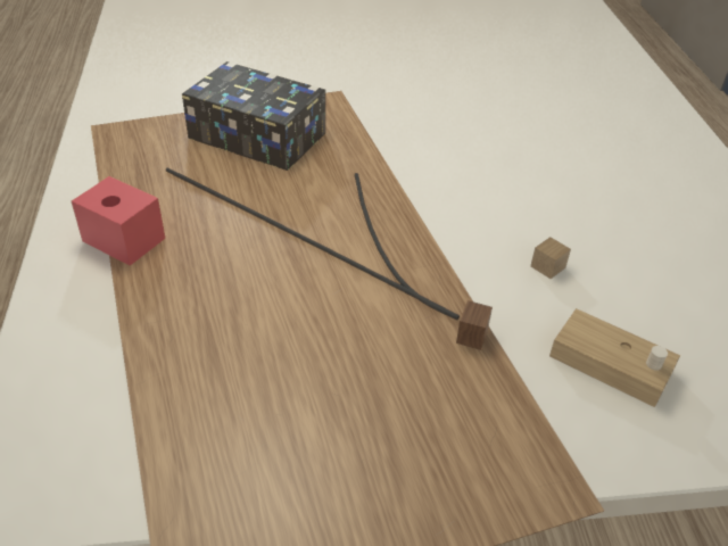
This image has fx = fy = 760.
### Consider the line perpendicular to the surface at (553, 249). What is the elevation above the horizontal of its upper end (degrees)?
Approx. 89°.

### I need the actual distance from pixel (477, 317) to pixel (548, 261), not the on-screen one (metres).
Approx. 0.119 m.

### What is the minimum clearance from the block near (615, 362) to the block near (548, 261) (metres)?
Approx. 0.060 m.

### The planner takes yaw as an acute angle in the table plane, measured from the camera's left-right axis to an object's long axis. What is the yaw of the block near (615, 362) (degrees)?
Approx. 35°.

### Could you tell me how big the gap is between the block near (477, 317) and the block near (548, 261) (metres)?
Approx. 0.098 m.

